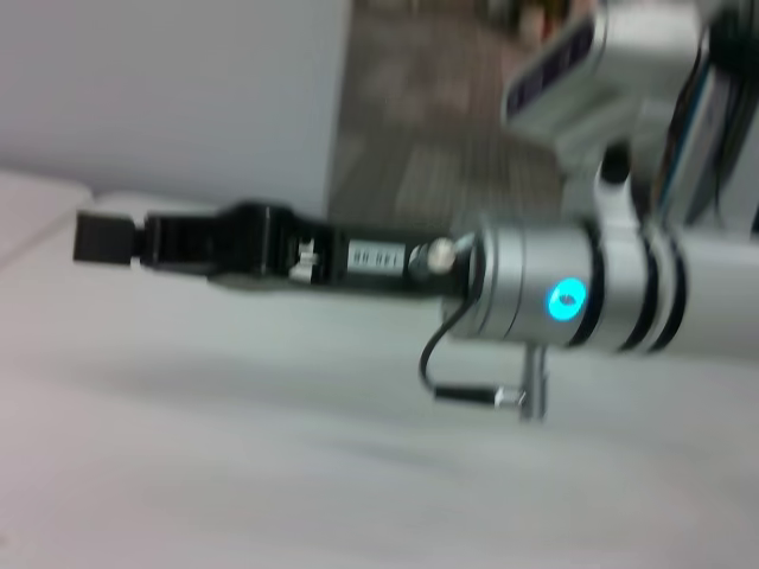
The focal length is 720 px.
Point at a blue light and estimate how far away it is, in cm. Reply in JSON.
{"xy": [567, 296], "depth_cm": 28.0}
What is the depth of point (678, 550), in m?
0.365
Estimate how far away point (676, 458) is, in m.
0.434
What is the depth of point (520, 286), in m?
0.280
